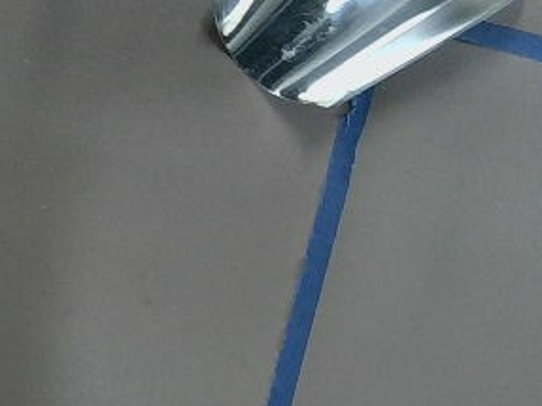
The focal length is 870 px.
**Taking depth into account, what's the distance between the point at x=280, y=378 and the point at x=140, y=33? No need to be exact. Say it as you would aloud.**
fifteen centimetres

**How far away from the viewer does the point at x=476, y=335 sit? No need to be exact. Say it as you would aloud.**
thirty-eight centimetres

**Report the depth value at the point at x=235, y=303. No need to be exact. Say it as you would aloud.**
thirty-six centimetres

